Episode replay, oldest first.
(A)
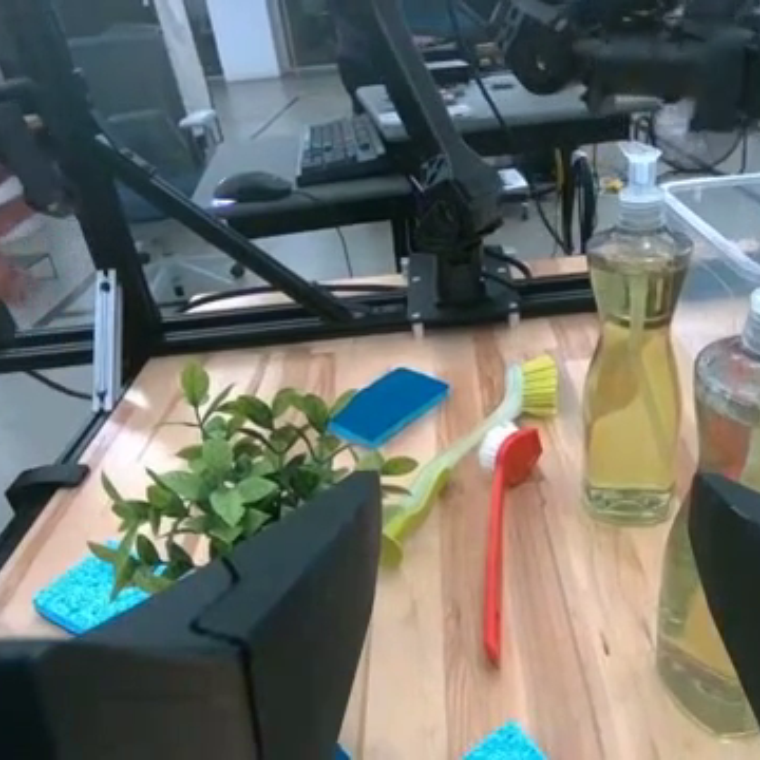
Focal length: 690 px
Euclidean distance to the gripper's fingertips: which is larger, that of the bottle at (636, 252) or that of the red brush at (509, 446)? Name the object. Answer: red brush
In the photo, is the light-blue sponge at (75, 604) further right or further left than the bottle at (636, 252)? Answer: left
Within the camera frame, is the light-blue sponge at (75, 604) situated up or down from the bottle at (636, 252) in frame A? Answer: down
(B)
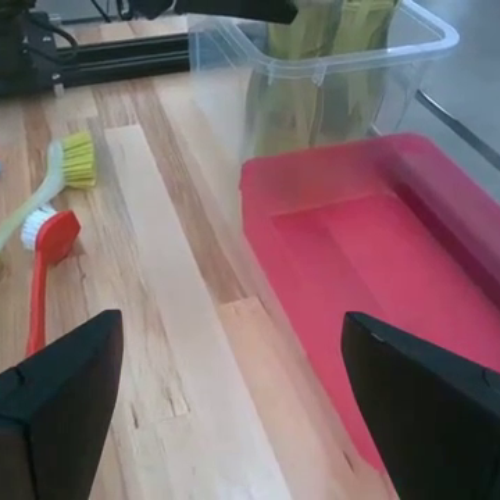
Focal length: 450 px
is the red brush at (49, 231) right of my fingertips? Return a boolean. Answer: false
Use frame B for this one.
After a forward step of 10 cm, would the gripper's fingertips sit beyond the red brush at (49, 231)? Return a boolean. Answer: false
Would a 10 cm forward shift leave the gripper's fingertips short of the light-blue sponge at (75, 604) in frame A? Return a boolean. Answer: true
